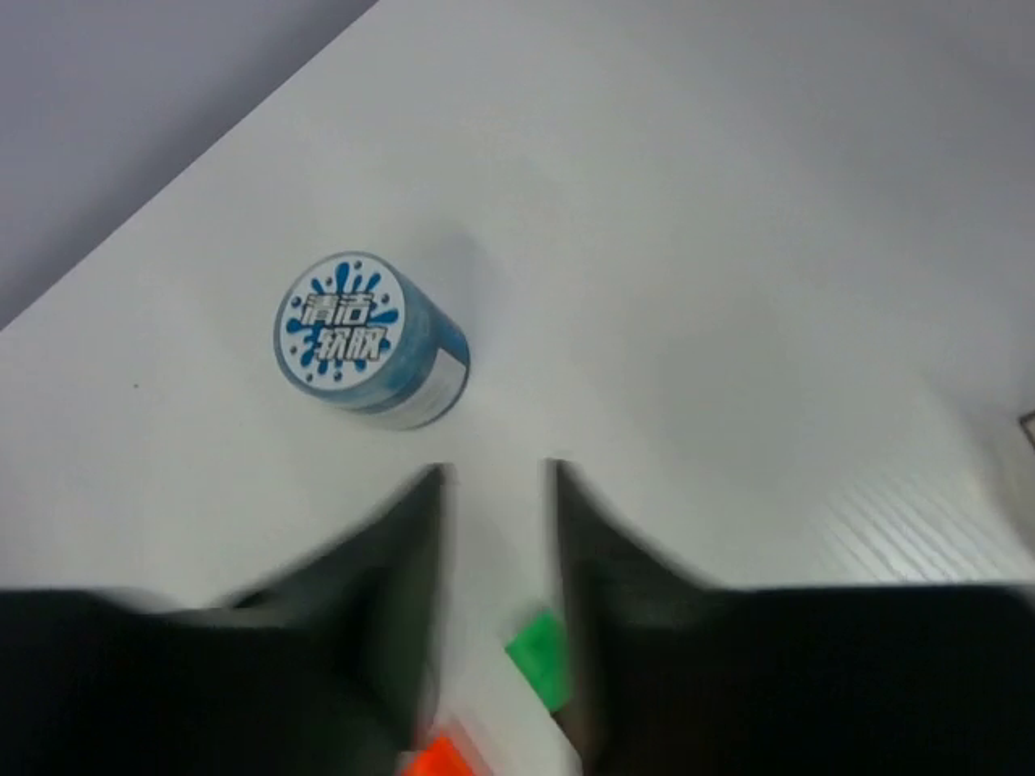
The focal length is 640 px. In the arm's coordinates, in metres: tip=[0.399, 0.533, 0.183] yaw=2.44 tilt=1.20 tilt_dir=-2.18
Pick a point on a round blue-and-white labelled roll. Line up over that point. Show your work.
Round blue-and-white labelled roll: at (364, 343)
Spot straight below the gripper: (592, 534)
Error right in the image ≈ -0.076 m
Error up in the image ≈ 0.071 m
Image right, in the arm's axes = (cos(yaw), sin(yaw)) = (cos(2.44), sin(2.44)) = (-0.764, 0.645)
Image up, in the arm's axes = (-sin(yaw), cos(yaw)) = (-0.645, -0.764)
Move = error right × image right + error up × image up = -0.076 × (-0.764, 0.645) + 0.071 × (-0.645, -0.764) = (0.012, -0.103) m
Target = tip + move = (0.399, 0.533) + (0.012, -0.103) = (0.411, 0.430) m
Length of the move = √(0.012² + (-0.103)²) = 0.104 m
Lined up already (within 0.02 m)? 0.104 ≥ 0.02, so no
